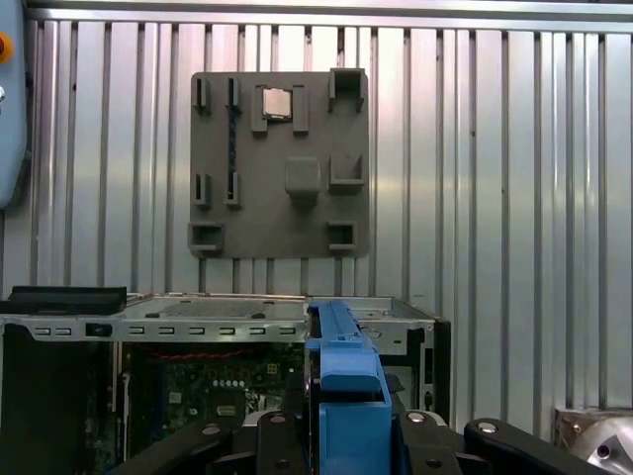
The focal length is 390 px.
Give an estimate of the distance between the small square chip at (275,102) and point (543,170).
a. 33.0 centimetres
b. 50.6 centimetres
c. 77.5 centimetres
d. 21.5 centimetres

a

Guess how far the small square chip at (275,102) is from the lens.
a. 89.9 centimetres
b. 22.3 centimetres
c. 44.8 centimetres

c

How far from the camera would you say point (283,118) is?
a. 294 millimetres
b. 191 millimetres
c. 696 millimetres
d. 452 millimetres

d

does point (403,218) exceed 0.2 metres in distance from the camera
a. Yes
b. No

a

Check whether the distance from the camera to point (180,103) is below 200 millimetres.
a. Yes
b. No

b

